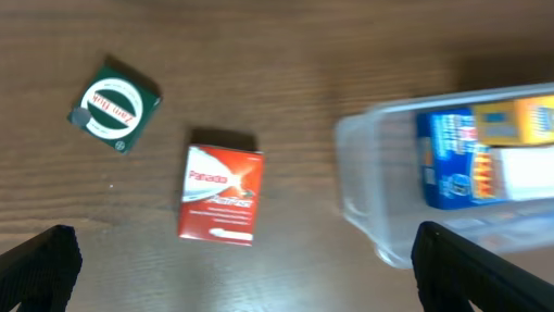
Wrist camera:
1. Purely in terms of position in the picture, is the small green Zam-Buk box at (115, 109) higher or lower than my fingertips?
higher
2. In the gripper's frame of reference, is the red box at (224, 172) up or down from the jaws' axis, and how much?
12.4 centimetres down
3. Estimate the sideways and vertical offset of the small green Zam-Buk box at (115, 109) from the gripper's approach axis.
11.5 centimetres left / 6.8 centimetres down
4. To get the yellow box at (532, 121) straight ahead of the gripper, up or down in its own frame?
down
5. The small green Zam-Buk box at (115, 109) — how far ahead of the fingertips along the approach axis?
23.3 centimetres
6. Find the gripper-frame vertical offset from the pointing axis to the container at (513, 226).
21.1 centimetres down
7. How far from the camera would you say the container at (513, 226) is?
39.2 centimetres
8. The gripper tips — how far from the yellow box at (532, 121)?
34.8 centimetres
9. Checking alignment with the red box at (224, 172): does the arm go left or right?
left
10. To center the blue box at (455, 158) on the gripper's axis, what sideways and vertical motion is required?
22.6 centimetres right / 12.5 centimetres down
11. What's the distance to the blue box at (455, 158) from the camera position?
36.2 centimetres
